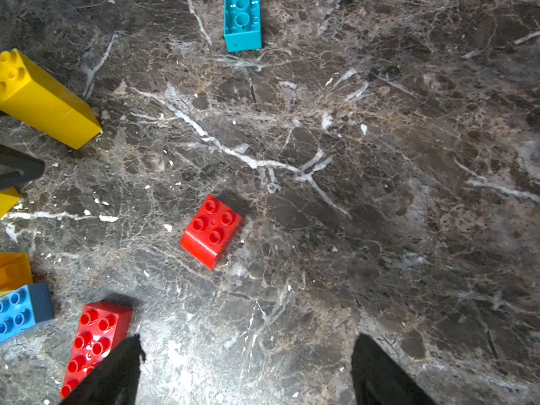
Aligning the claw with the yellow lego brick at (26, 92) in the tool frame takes 15.4 centimeters left and 6.5 centimeters up.
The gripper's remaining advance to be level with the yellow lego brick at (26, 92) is 13.7 centimeters.
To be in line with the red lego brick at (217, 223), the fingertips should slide 2.0 centimeters left.
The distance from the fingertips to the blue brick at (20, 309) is 22.2 centimeters.
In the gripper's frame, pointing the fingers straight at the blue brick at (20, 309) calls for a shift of 18.2 centimeters left and 8.6 centimeters down.
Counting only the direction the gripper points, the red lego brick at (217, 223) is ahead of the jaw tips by 11.5 centimeters.
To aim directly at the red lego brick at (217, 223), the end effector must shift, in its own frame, down.
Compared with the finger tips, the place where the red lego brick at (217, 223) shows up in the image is higher.
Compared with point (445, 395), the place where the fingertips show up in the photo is higher.
